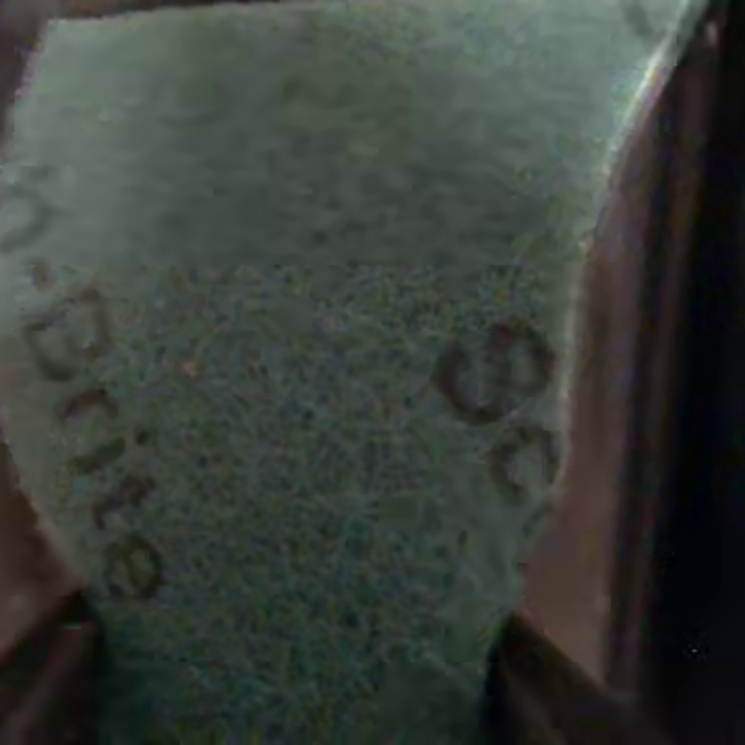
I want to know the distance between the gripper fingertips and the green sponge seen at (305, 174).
roughly 5.9cm
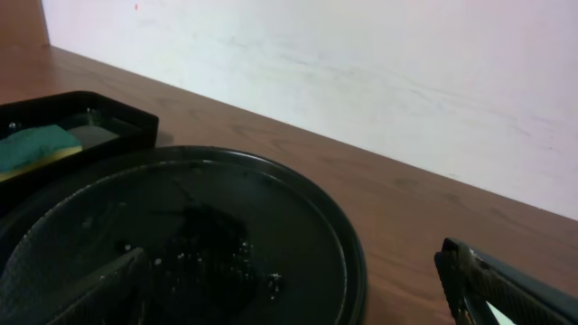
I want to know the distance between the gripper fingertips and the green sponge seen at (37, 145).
roughly 41.6cm
